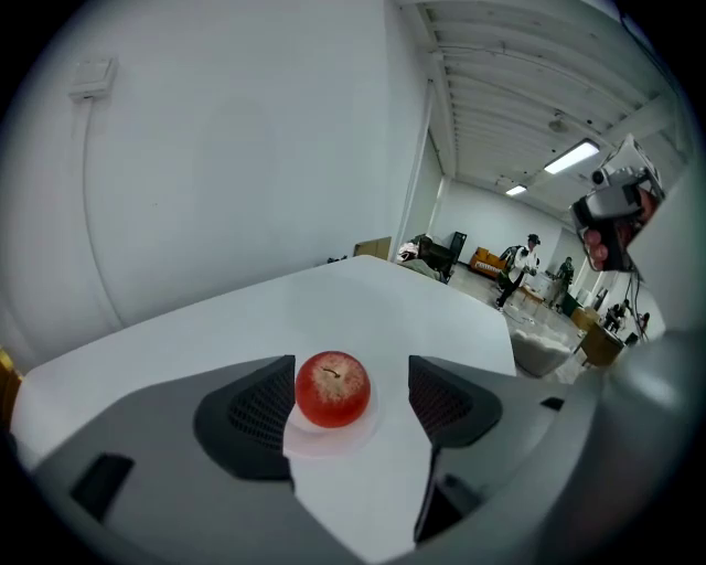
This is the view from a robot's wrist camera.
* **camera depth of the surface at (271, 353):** 23.3 centimetres
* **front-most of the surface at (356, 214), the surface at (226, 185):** the surface at (226, 185)
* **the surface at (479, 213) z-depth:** 422.7 centimetres
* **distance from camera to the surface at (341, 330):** 30.9 centimetres
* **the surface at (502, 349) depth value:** 31.4 centimetres
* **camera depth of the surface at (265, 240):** 48.9 centimetres
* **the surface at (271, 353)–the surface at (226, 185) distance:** 41.1 centimetres
